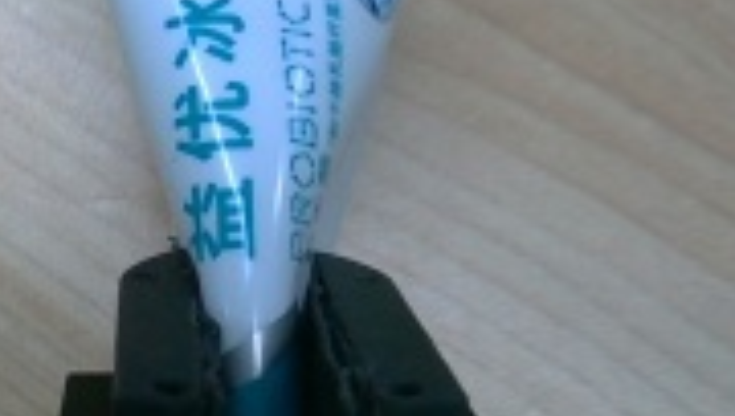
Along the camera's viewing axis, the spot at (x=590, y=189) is 14.0 centimeters out.
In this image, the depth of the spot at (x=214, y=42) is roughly 8.6 centimeters.
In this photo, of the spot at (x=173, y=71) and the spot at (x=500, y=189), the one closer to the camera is the spot at (x=173, y=71).
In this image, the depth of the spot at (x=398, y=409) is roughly 7.6 centimeters.
